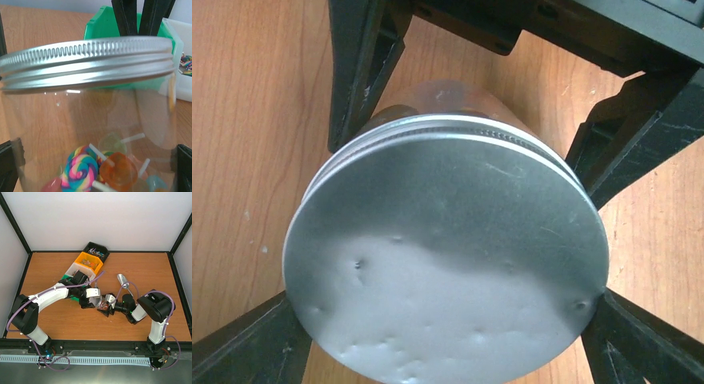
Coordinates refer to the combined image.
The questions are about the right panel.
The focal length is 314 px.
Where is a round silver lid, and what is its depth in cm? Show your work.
Pixel: (448, 265)
Opposite edges: (284, 249), (607, 249)
Apparent span = 607 - 284 = 323 px
Physical span: about 7.9 cm
Depth = focal length * physical span / apparent span = 314 * 7.9 / 323 = 7.7 cm
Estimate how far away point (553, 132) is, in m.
0.195
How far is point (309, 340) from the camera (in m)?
0.092
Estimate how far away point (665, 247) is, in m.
0.182
